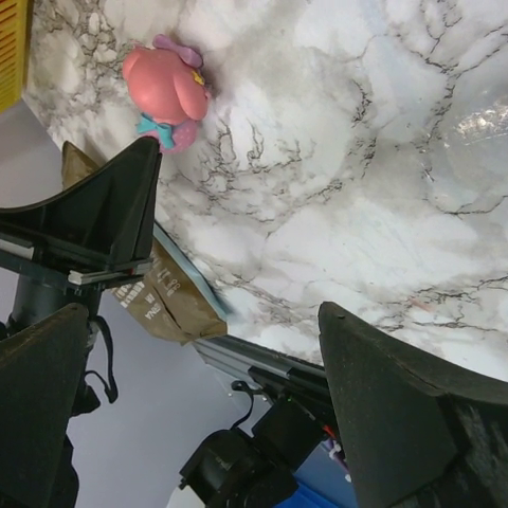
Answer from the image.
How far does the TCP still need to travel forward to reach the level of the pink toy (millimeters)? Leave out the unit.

137

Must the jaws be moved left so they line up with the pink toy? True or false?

true

